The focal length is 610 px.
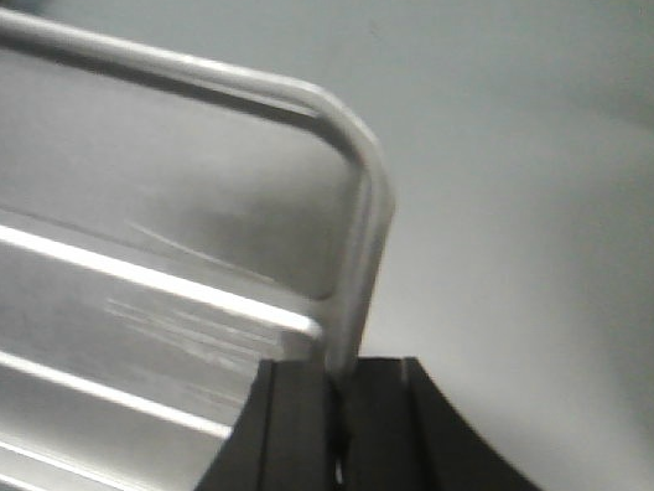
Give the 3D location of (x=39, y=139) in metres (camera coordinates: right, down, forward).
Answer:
(-0.067, -0.025, 0.143)

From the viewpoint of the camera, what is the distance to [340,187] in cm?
12.5

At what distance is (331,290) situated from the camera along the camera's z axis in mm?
133

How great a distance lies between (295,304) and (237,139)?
39 mm

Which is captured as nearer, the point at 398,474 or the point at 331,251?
the point at 398,474

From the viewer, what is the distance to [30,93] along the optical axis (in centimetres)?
13.9

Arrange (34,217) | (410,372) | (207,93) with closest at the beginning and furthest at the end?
(410,372) → (207,93) → (34,217)

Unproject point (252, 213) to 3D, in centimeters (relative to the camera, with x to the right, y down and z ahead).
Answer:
(-1.6, -0.7, 13.4)

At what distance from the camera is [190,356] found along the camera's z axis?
154mm

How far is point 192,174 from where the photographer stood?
0.14m

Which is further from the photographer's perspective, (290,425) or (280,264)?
(280,264)

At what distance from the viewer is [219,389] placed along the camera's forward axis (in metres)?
0.16

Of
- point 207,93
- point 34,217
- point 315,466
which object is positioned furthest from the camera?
point 34,217

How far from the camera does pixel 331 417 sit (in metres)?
0.10

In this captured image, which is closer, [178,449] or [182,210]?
[182,210]

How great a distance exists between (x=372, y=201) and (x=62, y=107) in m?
0.07

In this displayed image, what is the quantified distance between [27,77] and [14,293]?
0.06 m

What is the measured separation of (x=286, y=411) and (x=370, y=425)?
1.3 centimetres

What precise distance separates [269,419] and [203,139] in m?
0.07

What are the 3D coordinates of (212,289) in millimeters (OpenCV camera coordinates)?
(-27, 10, 144)

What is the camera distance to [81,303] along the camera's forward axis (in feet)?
0.52

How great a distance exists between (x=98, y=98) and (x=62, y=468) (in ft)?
0.35

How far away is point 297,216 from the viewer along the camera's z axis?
0.427ft
